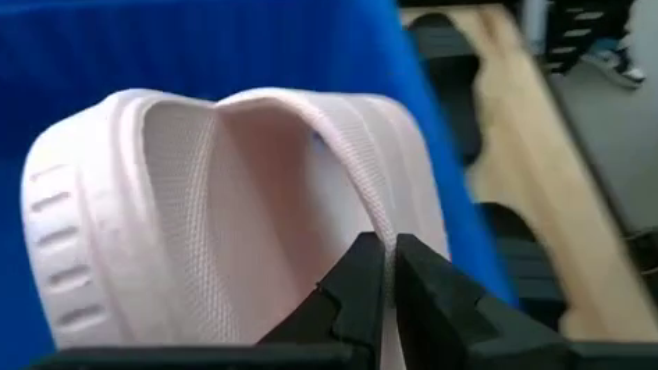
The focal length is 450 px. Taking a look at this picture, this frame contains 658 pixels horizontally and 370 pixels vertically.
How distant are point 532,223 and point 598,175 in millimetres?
126

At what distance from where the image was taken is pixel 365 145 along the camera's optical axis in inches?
4.52

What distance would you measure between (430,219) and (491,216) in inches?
15.19

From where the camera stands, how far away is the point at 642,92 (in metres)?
1.830

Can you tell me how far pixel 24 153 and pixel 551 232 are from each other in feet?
1.962

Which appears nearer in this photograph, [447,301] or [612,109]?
[447,301]

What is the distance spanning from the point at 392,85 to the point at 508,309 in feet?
0.986

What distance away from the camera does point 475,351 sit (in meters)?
0.056

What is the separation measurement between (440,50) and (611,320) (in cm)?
36.5

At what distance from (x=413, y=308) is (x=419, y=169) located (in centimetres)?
6.0

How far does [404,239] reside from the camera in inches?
3.93

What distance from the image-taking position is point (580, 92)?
1.792 metres

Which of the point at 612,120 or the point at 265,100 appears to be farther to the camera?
the point at 612,120

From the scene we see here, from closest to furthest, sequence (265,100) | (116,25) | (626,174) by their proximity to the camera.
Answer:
(265,100) < (116,25) < (626,174)

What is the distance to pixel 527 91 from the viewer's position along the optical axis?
61.5 centimetres

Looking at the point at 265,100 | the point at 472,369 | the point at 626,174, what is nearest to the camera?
the point at 472,369

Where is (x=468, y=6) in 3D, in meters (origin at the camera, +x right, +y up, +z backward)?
(0.215, 0.276, -0.679)

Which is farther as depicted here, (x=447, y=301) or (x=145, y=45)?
(x=145, y=45)

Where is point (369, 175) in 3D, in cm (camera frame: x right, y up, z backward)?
(1.0, 0.2, -10.9)

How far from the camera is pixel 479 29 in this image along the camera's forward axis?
65.9cm

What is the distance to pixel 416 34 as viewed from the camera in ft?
1.889

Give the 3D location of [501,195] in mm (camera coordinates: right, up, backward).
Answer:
(209, -12, -537)

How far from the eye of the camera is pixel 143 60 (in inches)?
16.36
